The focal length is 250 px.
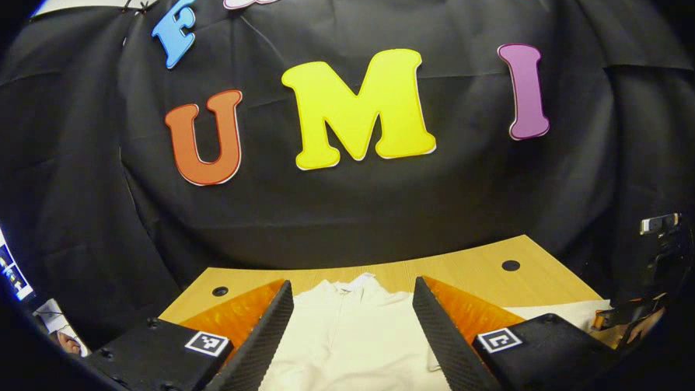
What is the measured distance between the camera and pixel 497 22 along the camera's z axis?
1.398 feet

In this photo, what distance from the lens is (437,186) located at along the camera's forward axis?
0.603 m

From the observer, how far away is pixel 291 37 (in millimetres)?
522

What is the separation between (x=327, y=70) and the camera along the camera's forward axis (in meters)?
0.532

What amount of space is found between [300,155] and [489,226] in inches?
22.89

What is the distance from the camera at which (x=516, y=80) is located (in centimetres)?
47.4

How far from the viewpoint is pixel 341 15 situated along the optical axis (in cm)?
49.0

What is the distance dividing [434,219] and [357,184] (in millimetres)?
240

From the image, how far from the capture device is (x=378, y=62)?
0.511 meters

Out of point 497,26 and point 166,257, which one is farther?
point 166,257

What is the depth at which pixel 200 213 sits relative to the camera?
0.716 meters

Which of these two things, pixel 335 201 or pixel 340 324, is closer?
pixel 340 324

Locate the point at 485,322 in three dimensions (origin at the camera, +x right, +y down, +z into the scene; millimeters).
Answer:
(60, 66, 85)

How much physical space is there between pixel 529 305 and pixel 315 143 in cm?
67.2

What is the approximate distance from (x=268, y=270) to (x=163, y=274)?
0.514 metres

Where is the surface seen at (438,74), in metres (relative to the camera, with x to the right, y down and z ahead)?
(0.220, -0.329, 0.504)

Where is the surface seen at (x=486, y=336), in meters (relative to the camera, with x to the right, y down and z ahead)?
(0.050, 0.061, 0.068)

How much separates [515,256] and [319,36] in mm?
877

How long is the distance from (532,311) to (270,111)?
32.64 inches

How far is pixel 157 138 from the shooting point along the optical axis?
2.114 feet

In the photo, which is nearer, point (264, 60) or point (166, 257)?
point (264, 60)
